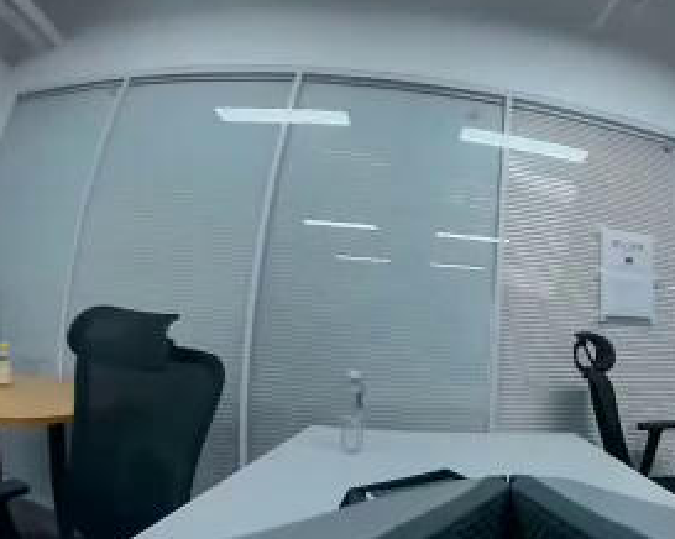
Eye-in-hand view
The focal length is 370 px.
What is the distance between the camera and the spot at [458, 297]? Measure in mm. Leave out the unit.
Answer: 1573
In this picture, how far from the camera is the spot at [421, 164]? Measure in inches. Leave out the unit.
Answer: 68.1
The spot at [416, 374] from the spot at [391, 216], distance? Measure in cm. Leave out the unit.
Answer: 71.8
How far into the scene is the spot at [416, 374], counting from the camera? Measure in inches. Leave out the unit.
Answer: 61.1
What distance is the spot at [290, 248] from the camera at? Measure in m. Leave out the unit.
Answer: 1.777
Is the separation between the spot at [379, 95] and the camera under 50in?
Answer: no
